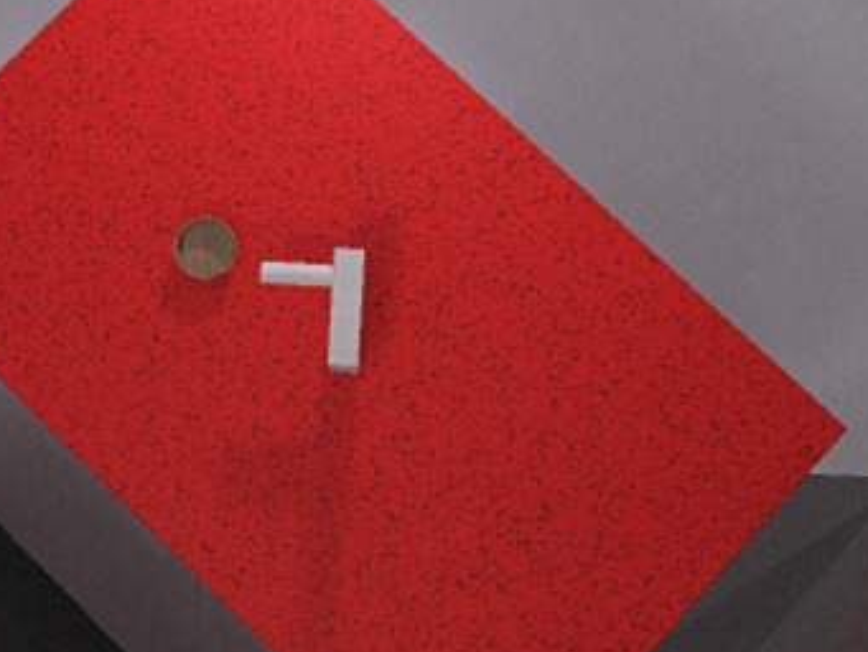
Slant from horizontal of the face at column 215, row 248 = 1°
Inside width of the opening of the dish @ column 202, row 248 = 2 inches
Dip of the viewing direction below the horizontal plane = 84°
